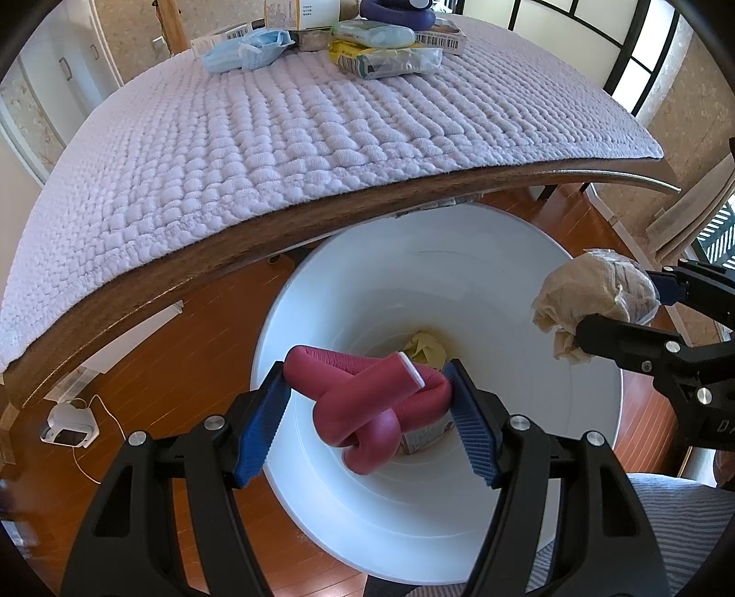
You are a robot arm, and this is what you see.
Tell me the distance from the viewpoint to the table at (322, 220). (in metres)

I'd say 0.095 metres.

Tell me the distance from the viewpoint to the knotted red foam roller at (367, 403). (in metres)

I'd say 0.077 metres.

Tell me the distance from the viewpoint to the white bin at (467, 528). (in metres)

I'd say 0.163 metres.

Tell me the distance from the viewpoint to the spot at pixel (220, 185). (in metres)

I'd say 0.096 metres.

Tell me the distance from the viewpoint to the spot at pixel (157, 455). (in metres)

I'd say 0.056 metres.

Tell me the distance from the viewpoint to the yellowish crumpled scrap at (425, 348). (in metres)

I'd say 0.344 metres.

